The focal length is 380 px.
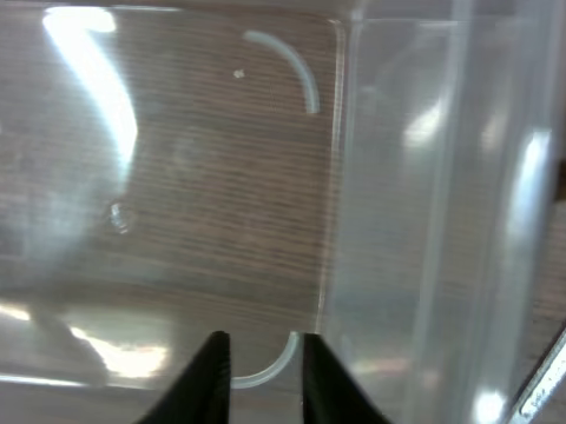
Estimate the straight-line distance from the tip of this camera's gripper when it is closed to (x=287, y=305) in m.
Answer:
0.07

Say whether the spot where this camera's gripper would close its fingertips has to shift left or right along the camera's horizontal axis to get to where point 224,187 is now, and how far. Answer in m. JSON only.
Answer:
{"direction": "left", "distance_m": 0.019}

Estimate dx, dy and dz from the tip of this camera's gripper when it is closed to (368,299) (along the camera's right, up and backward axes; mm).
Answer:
(40, -2, -66)

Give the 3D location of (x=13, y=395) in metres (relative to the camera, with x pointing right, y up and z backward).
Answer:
(-0.126, -0.086, -0.172)

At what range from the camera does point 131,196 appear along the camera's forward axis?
0.15 meters

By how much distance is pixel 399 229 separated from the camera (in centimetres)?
15.5

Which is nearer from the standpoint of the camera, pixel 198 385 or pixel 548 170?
pixel 198 385

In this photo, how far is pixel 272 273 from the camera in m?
0.16

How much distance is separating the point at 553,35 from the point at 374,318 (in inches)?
4.93

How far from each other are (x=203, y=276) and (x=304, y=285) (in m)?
0.04

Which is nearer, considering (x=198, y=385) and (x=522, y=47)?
(x=198, y=385)

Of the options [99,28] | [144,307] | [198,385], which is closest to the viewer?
[198,385]

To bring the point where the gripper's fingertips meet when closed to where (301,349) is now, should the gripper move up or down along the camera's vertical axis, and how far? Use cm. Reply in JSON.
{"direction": "down", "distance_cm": 2.5}

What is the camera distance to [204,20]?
14.1 cm

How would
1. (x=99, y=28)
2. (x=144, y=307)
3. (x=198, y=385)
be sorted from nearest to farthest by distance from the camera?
1. (x=198, y=385)
2. (x=99, y=28)
3. (x=144, y=307)

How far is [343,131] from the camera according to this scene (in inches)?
5.83

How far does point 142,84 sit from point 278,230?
0.258 feet

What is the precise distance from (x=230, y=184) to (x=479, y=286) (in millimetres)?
109

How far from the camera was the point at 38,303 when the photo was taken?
0.535ft

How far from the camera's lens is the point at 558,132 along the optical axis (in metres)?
0.15

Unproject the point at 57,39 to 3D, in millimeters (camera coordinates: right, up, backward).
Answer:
(-88, 67, -143)

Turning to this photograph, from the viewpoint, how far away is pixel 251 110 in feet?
0.48

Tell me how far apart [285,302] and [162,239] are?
0.06m

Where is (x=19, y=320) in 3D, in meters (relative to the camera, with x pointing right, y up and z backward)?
(-0.118, -0.049, -0.165)

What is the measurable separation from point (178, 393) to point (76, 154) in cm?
12.3

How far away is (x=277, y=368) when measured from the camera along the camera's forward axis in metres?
0.17

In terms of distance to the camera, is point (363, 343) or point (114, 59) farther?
point (363, 343)
